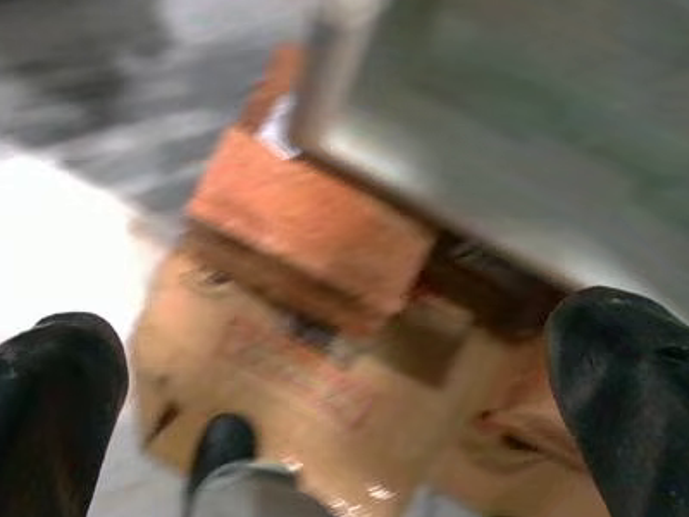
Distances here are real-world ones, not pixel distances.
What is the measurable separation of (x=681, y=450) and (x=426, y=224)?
526 millimetres

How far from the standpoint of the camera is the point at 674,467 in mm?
73

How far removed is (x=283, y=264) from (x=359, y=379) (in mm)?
198

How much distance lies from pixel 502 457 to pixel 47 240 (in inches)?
20.94

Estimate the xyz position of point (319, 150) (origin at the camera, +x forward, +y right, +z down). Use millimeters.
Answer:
(557, -20, -85)

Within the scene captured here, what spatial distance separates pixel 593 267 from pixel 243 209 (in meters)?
0.289

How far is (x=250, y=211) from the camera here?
0.575 meters

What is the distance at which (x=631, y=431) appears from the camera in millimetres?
82

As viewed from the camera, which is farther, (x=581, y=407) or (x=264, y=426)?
(x=264, y=426)

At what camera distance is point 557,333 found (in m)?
0.102

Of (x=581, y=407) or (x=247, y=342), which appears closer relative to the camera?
(x=581, y=407)

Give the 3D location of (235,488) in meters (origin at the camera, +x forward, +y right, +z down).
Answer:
(0.381, -0.062, 0.131)

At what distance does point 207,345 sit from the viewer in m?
0.706

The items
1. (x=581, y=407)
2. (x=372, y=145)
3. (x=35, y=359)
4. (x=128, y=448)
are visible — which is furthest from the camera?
(x=128, y=448)

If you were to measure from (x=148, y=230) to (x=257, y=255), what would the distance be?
0.188m

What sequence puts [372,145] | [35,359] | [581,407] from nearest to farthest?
[35,359] → [581,407] → [372,145]

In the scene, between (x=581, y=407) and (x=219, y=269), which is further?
(x=219, y=269)

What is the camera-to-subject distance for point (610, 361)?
87mm

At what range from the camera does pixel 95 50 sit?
2.590 feet

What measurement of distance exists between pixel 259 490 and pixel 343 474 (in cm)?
36.6

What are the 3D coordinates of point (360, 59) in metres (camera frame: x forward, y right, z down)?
(0.446, 0.010, -0.125)

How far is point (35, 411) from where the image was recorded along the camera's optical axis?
0.222ft

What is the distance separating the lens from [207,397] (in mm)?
696
